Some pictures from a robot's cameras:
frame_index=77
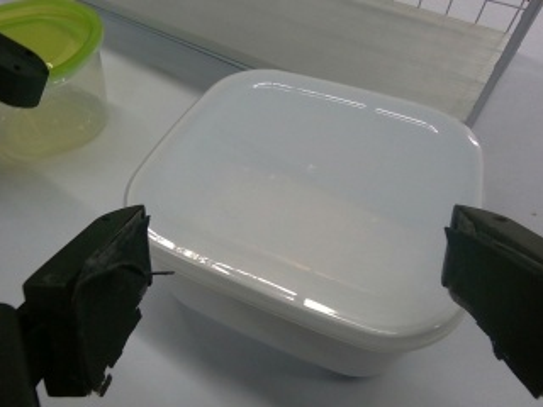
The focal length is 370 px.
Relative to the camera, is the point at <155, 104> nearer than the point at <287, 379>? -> Nope.
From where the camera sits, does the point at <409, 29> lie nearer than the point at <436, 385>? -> Nope.
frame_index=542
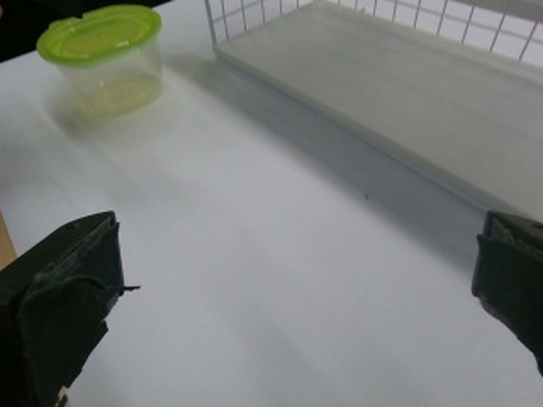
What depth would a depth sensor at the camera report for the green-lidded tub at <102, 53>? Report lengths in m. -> About 0.286 m.
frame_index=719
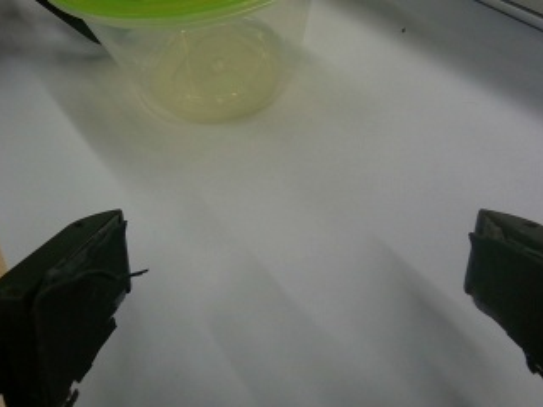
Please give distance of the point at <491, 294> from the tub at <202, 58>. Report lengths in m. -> About 0.162 m.
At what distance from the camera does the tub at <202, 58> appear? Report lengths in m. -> About 0.186 m.
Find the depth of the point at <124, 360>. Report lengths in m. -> About 0.117 m.
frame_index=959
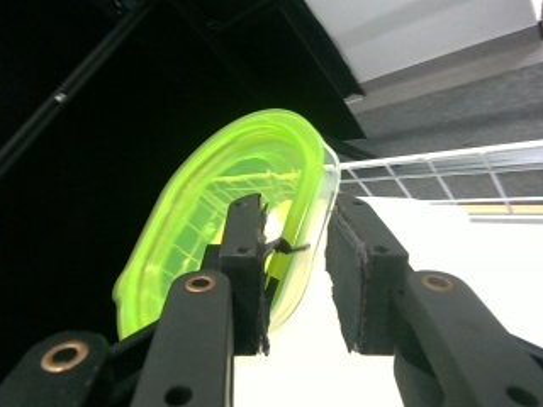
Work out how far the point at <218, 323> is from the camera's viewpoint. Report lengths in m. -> About 0.061 m.
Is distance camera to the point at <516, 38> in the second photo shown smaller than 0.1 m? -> Nope.
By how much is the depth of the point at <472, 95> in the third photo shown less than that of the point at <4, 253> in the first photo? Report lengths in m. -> 0.038 m.
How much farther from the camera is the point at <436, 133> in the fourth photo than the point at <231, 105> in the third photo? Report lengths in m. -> 1.318 m.
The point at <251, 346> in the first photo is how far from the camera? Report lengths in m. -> About 0.169 m.
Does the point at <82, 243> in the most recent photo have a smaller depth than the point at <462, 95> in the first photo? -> Nope.
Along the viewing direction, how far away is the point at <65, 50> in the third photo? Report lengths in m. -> About 0.199 m.
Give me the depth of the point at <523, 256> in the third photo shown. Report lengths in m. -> About 0.073 m.
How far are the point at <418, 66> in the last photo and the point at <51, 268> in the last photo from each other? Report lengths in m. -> About 1.671 m.
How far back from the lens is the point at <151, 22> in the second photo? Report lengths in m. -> About 0.314 m.
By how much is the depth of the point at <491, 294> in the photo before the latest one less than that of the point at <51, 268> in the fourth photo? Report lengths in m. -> 0.922 m.
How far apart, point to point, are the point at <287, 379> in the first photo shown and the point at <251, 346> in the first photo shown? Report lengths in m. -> About 0.021 m.
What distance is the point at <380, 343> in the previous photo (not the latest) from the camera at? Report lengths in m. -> About 0.114 m.
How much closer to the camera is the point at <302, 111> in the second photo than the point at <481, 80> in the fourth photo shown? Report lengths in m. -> 1.197 m.
